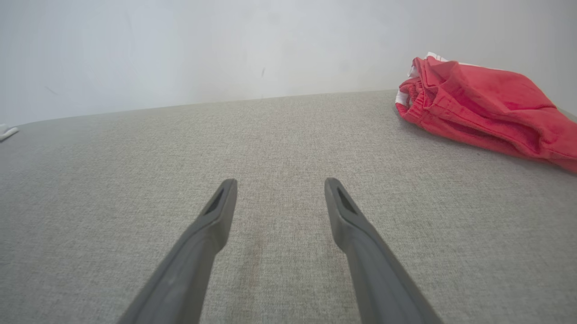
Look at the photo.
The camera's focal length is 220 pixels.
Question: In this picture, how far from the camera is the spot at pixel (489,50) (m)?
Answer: 0.421 meters

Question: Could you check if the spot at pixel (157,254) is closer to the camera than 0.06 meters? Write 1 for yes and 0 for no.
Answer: 0

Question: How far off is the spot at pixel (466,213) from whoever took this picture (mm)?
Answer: 144 millimeters

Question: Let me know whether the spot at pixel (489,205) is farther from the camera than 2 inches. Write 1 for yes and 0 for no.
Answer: 1

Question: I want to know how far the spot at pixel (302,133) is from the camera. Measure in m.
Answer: 0.235 meters

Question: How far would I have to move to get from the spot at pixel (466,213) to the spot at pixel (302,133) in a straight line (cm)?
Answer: 15.1 centimeters

